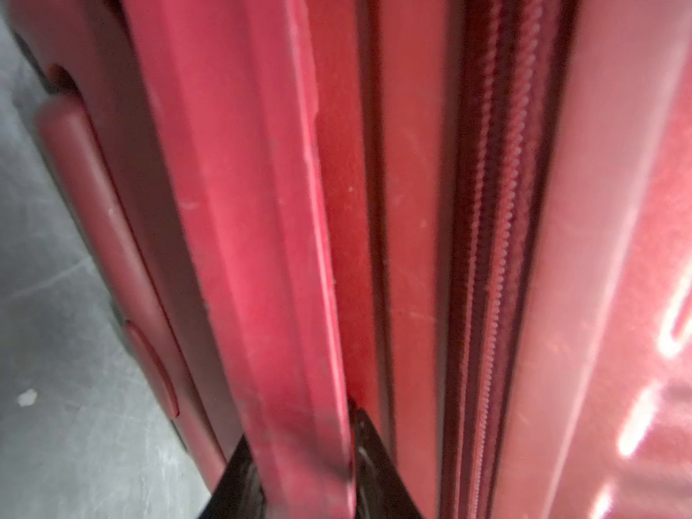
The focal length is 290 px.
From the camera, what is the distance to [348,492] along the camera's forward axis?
6.1 centimetres

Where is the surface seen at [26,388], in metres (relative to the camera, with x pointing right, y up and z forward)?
(-0.096, -0.036, 0.076)

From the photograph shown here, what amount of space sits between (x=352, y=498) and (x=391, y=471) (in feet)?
0.042

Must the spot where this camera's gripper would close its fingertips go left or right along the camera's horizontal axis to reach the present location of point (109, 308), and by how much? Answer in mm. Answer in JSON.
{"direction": "left", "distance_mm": 80}

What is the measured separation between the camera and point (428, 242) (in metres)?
0.064

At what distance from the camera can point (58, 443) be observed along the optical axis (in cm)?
8.4

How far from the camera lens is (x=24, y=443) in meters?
0.075

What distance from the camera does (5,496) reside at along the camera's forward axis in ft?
0.231

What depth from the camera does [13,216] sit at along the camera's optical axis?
0.242 ft

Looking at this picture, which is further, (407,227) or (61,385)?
(61,385)

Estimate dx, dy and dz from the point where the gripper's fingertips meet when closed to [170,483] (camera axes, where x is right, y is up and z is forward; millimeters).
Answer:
(-73, -49, 35)

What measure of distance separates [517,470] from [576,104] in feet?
0.287

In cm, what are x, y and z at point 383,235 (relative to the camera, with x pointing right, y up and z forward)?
(0.8, 0.5, 6.4)

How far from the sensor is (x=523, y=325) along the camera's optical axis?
0.219ft

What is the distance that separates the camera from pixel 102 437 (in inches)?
3.84

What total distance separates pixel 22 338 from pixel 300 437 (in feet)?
0.296

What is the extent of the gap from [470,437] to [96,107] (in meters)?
0.124

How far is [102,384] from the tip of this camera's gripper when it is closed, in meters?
0.081

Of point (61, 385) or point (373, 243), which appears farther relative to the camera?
point (61, 385)

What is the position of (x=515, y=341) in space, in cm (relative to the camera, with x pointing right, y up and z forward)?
(3.8, -1.7, 6.9)

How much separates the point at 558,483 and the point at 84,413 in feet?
0.500

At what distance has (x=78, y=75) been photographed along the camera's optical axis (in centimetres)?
5.8

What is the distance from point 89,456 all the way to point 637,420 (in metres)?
0.165

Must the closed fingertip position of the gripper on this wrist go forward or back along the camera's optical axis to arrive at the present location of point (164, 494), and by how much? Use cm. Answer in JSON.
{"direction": "forward", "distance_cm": 3.2}

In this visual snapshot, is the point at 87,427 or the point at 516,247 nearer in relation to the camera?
the point at 516,247
